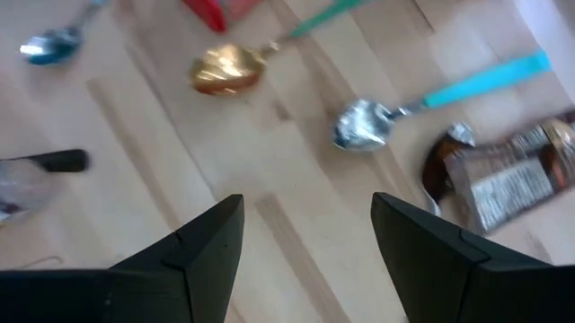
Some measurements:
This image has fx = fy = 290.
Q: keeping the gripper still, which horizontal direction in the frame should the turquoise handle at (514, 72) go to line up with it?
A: Left
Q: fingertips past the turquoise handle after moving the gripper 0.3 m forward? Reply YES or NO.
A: YES
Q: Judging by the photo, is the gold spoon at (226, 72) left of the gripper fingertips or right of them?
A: Left
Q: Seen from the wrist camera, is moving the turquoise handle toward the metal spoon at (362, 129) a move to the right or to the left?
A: Left
